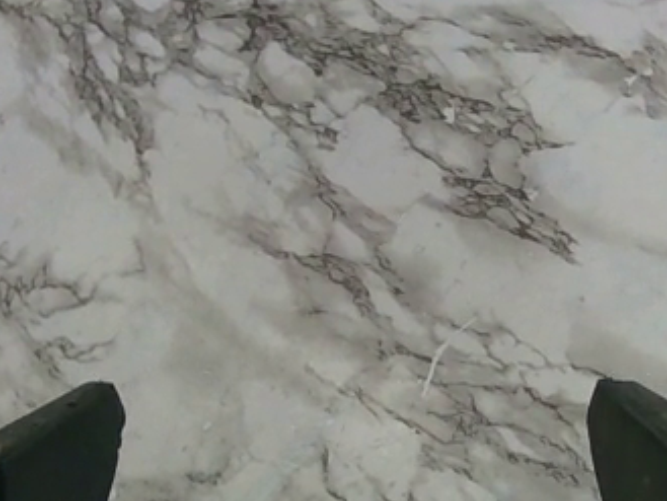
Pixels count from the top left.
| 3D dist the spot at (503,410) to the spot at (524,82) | 15.7 cm. |
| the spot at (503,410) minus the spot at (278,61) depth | -8.0 cm. |
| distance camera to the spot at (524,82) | 37.7 cm. |
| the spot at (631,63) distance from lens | 37.2 cm. |
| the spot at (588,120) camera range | 36.4 cm. |
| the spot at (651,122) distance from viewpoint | 35.9 cm. |
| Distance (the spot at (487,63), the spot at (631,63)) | 6.8 cm. |
